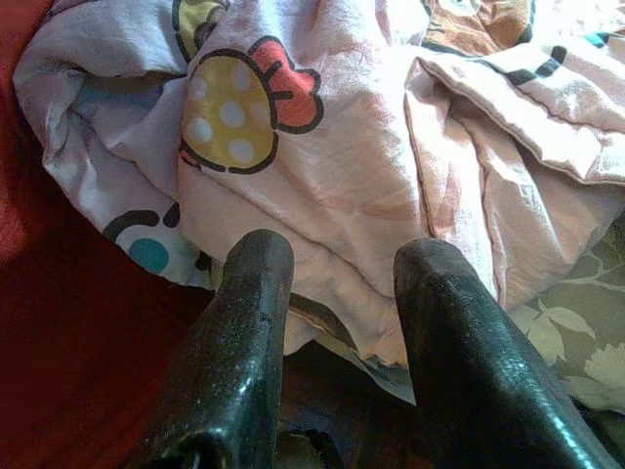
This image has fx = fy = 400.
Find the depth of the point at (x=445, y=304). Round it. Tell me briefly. Seen from the camera, the point at (x=445, y=304) lies at a depth of 7 centimeters.
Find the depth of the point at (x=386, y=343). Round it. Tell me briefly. Seen from the camera, the point at (x=386, y=343) lies at a depth of 25 centimeters.
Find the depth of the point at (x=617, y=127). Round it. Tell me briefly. Seen from the camera, the point at (x=617, y=127) lies at a depth of 26 centimeters.
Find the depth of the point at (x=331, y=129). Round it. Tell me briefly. Seen from the camera, the point at (x=331, y=129) lies at a depth of 21 centimeters.
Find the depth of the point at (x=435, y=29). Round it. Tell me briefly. Seen from the camera, the point at (x=435, y=29) lies at a depth of 36 centimeters.
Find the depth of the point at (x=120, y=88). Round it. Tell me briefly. Seen from the camera, the point at (x=120, y=88) lies at a depth of 24 centimeters.
